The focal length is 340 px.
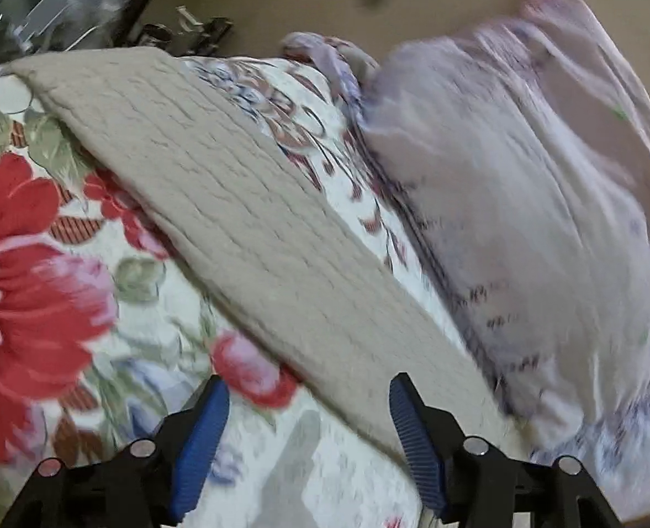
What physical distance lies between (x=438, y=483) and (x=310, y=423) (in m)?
0.095

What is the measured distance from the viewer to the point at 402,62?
305 millimetres

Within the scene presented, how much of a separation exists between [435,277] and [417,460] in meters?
0.271

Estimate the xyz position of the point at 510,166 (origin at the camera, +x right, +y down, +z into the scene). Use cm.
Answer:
(15.9, -8.7, 25.4)

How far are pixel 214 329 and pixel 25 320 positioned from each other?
0.077 metres

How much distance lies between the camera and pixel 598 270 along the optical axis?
0.246m

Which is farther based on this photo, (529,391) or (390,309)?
(529,391)

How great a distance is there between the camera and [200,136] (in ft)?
0.543

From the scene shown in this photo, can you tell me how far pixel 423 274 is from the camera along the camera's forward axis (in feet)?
1.038

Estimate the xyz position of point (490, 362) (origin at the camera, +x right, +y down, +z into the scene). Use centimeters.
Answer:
(18.9, 10.7, 34.1)

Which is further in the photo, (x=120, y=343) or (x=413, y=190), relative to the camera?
(x=413, y=190)

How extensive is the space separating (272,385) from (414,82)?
0.299 metres

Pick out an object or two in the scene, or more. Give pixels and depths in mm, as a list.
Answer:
- quilt (37, 270): 86 mm

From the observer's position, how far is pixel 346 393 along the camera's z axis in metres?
0.171

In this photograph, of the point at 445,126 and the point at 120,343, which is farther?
the point at 445,126

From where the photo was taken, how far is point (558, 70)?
24.5 centimetres

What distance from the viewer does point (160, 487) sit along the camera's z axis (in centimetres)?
5.8

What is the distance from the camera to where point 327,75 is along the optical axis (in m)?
0.324
